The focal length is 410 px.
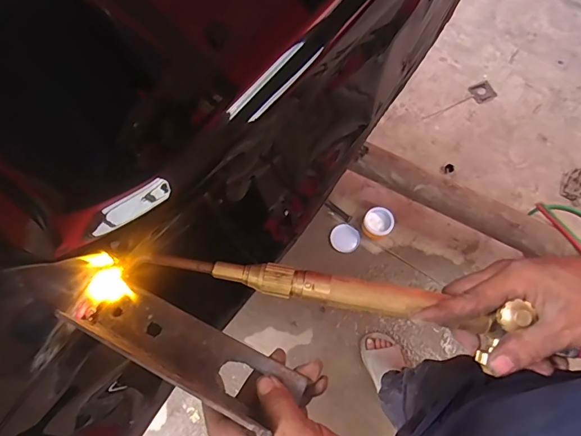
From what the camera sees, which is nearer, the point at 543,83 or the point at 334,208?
the point at 334,208

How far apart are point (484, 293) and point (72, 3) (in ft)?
2.473

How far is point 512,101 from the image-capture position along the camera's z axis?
1.735 m

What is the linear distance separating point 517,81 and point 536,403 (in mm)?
1758

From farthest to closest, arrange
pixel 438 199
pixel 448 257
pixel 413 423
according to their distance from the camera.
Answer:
pixel 448 257 > pixel 438 199 > pixel 413 423

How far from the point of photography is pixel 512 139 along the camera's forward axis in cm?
166.9

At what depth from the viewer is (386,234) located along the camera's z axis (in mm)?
1479

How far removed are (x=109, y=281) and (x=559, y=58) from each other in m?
2.096

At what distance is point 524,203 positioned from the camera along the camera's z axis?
5.130ft

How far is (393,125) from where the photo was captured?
5.529 ft

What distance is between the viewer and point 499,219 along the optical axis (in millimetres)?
1301

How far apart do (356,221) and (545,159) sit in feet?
2.723

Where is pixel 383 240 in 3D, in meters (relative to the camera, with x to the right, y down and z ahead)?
(0.339, 0.081, 1.504)

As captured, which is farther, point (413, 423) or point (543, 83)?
point (543, 83)

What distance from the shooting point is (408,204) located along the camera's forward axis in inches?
60.60

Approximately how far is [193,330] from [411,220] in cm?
129.7

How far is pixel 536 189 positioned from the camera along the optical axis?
1.589 m

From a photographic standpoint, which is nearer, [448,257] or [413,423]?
[413,423]

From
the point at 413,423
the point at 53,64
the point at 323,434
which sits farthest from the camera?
the point at 53,64

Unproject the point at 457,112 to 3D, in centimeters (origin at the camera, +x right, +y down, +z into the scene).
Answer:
(69.6, -44.2, 172.1)

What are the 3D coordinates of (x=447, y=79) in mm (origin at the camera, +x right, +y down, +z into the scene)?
(674, -594, 1768)

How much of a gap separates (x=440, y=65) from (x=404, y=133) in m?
0.389

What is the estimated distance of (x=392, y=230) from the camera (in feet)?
4.928
